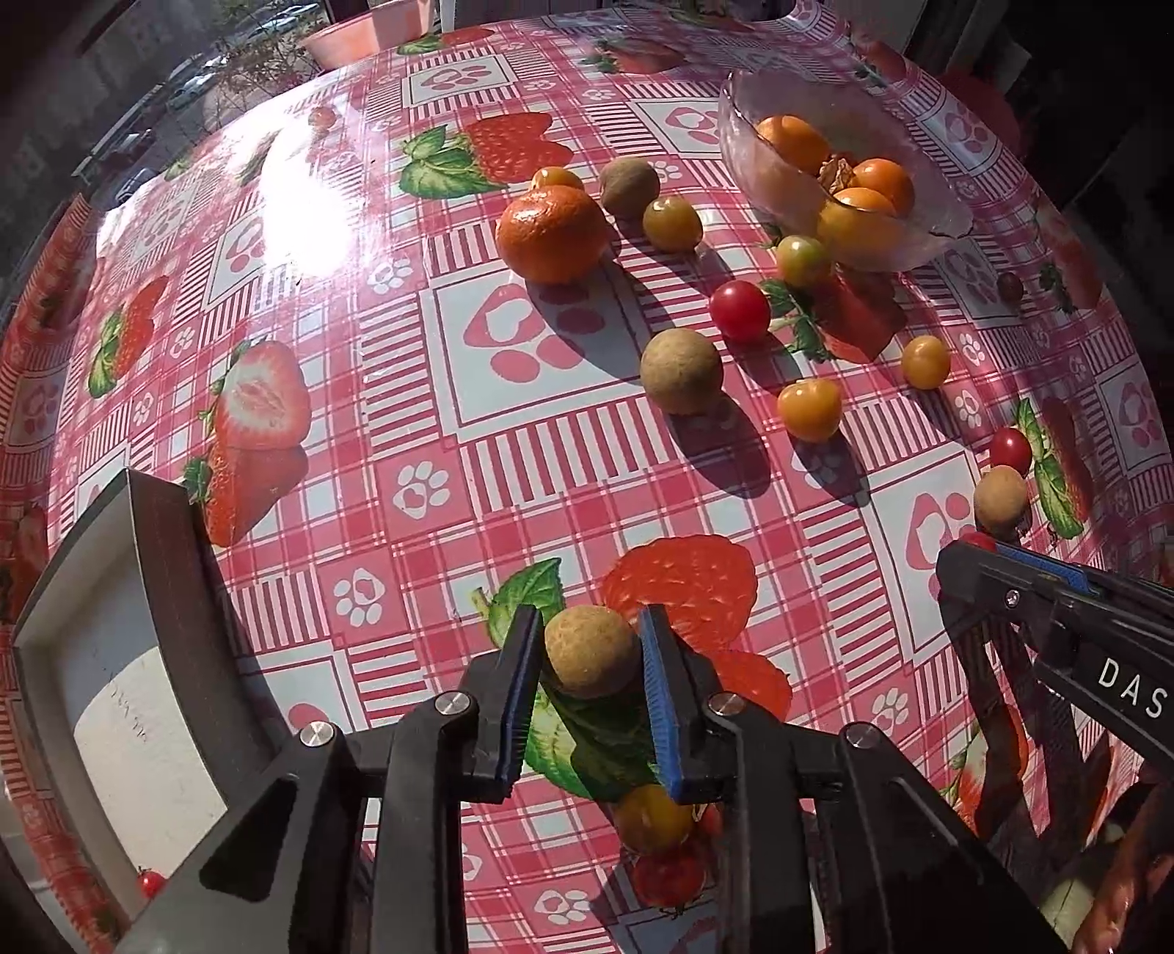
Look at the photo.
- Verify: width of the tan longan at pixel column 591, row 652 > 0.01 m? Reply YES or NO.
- YES
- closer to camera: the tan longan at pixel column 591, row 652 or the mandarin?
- Between the tan longan at pixel column 591, row 652 and the mandarin, the one closer to the camera is the tan longan.
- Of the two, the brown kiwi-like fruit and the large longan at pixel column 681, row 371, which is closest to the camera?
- In the depth comparison of the brown kiwi-like fruit and the large longan at pixel column 681, row 371, the closer one is the large longan.
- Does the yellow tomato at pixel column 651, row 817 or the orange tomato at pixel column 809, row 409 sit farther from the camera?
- Of the yellow tomato at pixel column 651, row 817 and the orange tomato at pixel column 809, row 409, the more remote from the camera is the orange tomato.
